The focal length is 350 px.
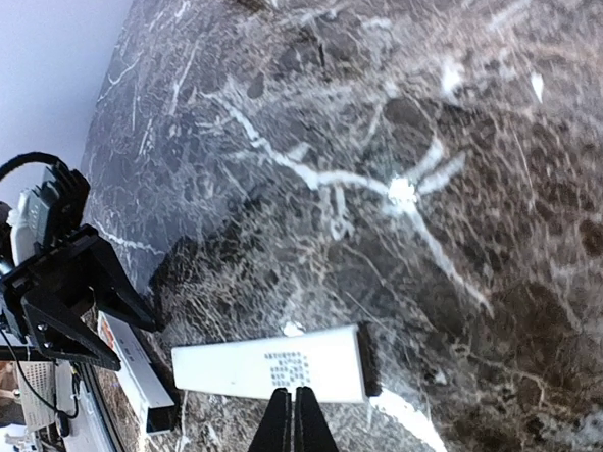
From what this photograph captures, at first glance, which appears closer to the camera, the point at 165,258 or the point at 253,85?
the point at 253,85

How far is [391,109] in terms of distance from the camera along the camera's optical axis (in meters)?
0.123

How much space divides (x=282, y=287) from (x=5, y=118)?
0.723 metres

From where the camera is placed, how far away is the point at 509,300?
8.7cm

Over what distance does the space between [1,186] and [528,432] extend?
2.768 ft

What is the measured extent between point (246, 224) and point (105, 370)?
1.049 feet

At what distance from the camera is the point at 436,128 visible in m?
0.110

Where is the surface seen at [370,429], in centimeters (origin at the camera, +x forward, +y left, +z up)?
(11.2, -2.6, -7.4)

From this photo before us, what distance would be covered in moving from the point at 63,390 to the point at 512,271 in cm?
88.5

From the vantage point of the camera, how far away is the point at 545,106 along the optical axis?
8.3cm

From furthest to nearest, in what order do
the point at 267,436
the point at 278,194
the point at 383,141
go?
the point at 278,194 → the point at 383,141 → the point at 267,436

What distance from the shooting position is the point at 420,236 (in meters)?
0.110

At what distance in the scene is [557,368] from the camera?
0.073 meters

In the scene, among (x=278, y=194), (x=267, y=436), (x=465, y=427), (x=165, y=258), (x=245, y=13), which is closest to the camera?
(x=267, y=436)

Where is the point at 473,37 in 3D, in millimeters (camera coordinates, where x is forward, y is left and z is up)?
(100, -61, 66)

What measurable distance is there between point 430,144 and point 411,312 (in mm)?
56

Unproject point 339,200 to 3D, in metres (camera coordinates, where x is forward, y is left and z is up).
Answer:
(0.136, -0.015, 0.010)

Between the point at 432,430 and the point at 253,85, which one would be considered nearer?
the point at 432,430

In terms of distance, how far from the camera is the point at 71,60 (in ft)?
1.812

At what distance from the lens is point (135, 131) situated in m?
0.344

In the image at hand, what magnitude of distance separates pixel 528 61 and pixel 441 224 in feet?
0.202

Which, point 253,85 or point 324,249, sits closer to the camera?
point 324,249

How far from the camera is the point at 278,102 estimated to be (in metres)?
0.171
